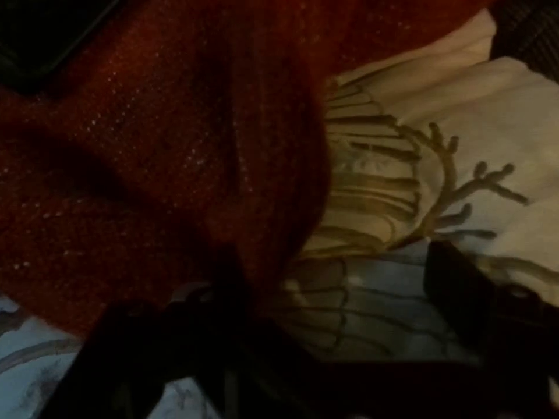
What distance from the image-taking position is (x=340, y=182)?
0.181 meters

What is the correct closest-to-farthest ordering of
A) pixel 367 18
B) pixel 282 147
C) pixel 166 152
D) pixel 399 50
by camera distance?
pixel 282 147, pixel 166 152, pixel 367 18, pixel 399 50

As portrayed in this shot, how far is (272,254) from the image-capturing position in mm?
147

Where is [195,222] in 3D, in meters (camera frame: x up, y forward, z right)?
(-0.005, 0.164, -0.033)

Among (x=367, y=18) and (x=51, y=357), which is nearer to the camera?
(x=51, y=357)

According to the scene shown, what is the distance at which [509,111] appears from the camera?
0.666 feet

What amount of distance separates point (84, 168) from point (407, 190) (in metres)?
0.134

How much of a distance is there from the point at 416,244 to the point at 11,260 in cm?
15.2

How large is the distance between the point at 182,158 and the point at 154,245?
3.6cm

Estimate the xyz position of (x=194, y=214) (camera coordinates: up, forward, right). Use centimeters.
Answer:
(-0.2, 16.5, -3.3)

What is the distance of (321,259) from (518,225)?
0.074 m

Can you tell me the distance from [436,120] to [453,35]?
0.072 m

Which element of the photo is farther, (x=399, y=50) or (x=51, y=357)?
(x=399, y=50)

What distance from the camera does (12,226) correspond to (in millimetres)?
155

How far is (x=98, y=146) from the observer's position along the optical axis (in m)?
0.176

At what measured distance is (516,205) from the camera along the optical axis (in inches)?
6.64

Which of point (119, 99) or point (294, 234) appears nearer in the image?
point (294, 234)

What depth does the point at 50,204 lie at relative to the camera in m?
0.159

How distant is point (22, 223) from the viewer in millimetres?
155

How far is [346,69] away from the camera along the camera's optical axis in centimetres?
22.1

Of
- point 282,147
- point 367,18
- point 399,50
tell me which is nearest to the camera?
point 282,147

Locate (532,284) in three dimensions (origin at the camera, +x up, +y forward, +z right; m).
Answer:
(-0.025, 0.149, 0.085)

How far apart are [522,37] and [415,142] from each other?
0.294 meters
